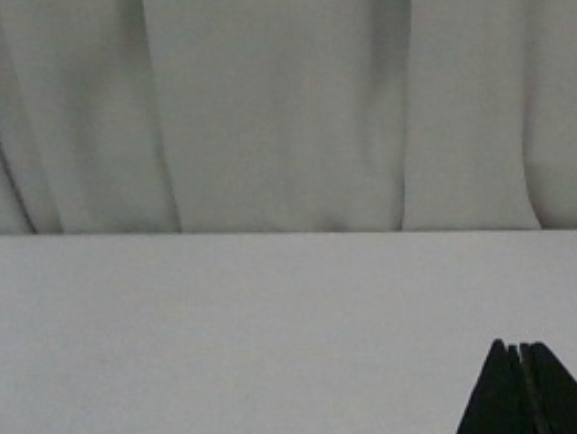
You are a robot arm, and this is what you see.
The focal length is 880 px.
What's the camera depth reading for the spot at x=138, y=246 (meters)? Digits only.
0.595
What's the range from the camera to the spot at x=516, y=140 (meters)? Digits only.
0.511
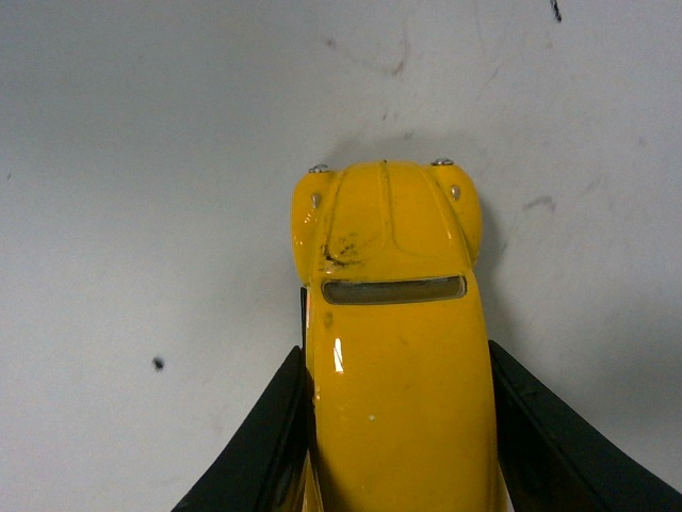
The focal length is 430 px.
What's the camera depth reading for the spot at x=119, y=307 (meters)? Digits only.
0.120
What's the range from the camera to the spot at x=200, y=105 (meters)? Digits only.
0.131
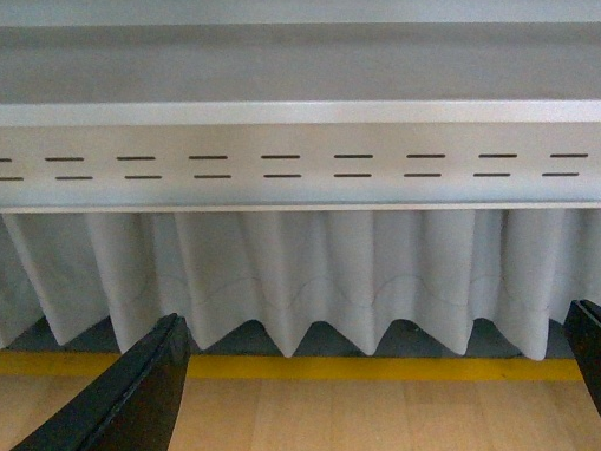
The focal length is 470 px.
What's the camera depth reading for the spot at x=453, y=293 (meters)? Digits only.
0.737
What's the range from the camera to the spot at x=191, y=292 (meters)? Digits only.
0.772
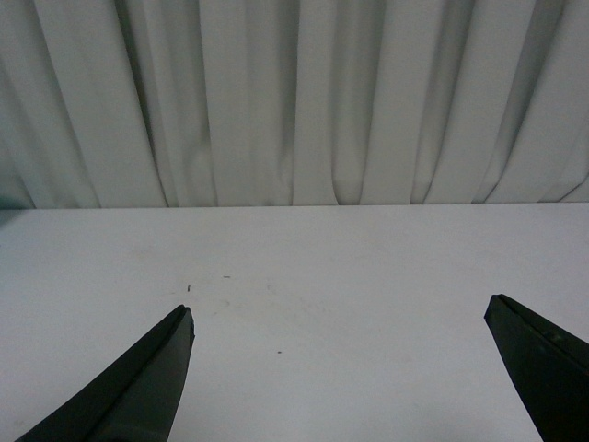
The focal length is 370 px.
What's the camera depth reading for the spot at x=508, y=154 (meters)? Digits only.
0.621
What's the range from the camera to the spot at x=389, y=361 (meters)? Digits only.
0.399
